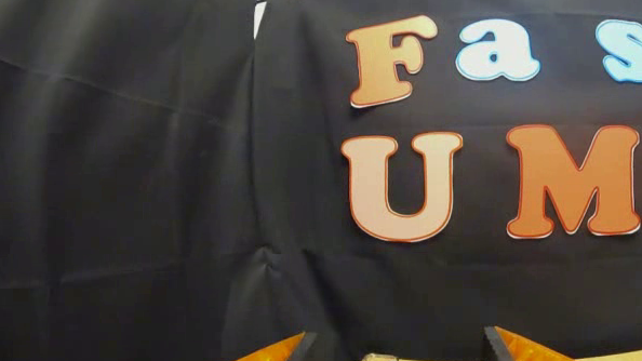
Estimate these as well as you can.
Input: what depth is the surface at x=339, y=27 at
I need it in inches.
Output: 36.6 in.
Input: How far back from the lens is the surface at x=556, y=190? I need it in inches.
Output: 25.4 in.
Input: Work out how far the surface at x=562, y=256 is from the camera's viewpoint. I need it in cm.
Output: 63.1 cm.
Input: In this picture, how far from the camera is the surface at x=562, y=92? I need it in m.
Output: 0.647 m.
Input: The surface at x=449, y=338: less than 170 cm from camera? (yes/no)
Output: Yes.
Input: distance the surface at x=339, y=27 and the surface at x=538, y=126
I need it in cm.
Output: 64.0 cm.
